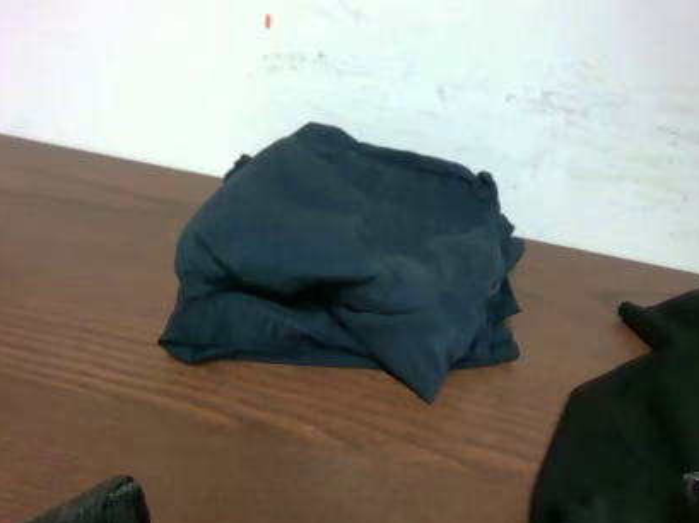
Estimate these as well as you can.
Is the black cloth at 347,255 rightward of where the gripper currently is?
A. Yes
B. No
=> B. No
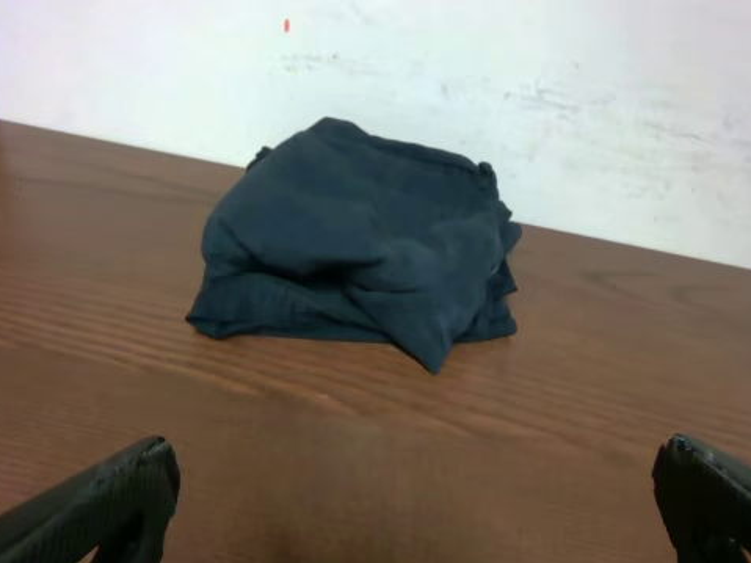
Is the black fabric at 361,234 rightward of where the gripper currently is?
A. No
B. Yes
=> A. No
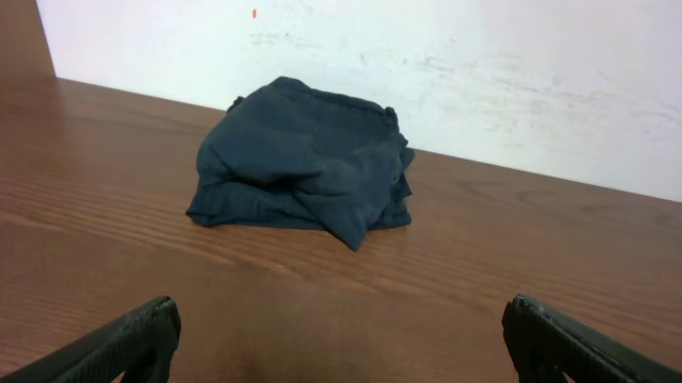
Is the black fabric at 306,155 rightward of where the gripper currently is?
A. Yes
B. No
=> B. No
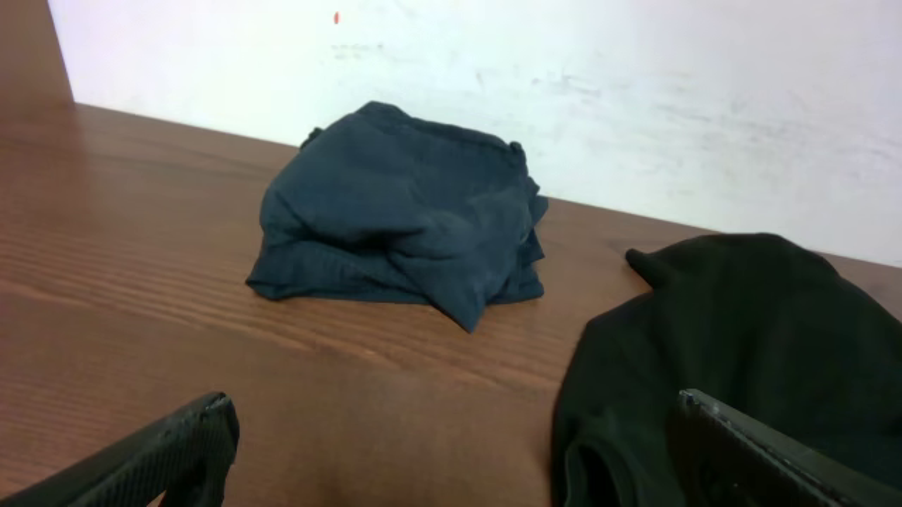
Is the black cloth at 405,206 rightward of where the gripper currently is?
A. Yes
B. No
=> B. No
